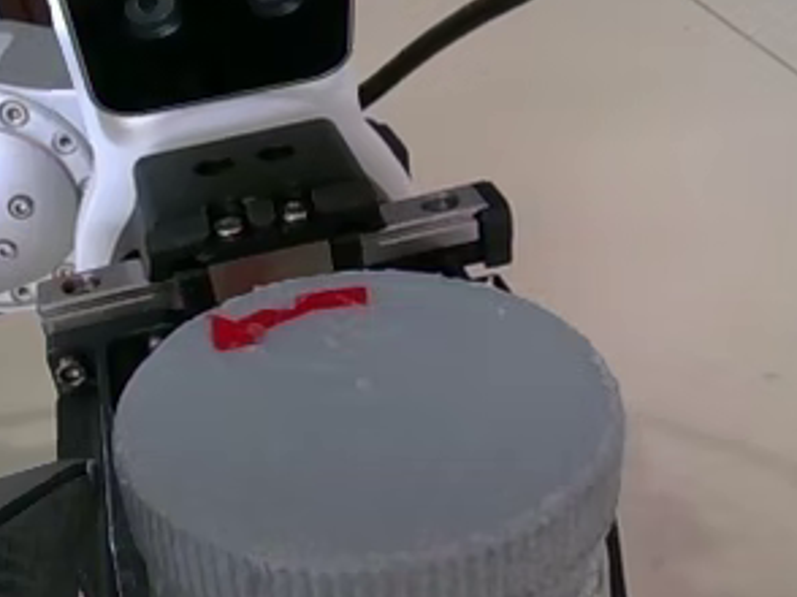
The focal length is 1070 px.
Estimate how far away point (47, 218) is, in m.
0.241
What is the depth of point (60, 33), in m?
0.153
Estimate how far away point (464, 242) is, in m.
0.170
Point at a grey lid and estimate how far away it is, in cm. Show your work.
Pixel: (394, 465)
Opposite edges: (118, 471), (621, 442)
Apparent span = √((621 - 118)² + (471 - 442)²) = 504 px
Physical span ≈ 4.3 cm
Depth = focal length × physical span / apparent span = 1070 × 4.3 / 504 = 9.1 cm
